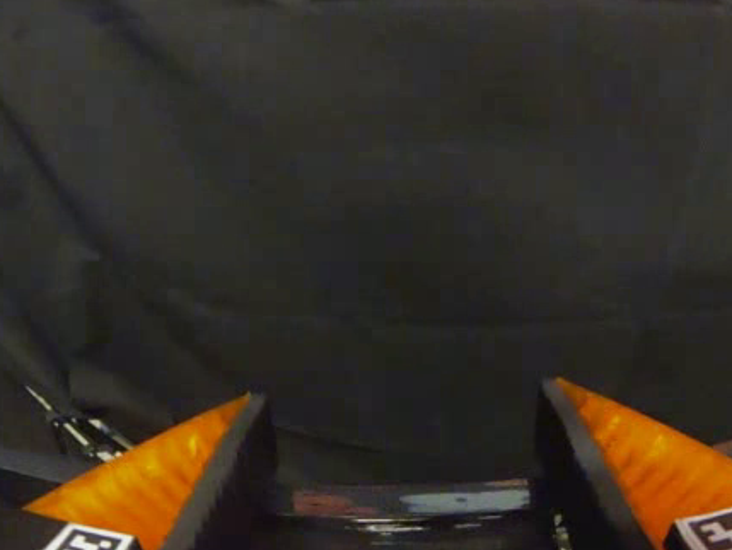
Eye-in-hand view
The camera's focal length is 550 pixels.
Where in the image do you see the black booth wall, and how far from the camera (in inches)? (386,166), 18 inches
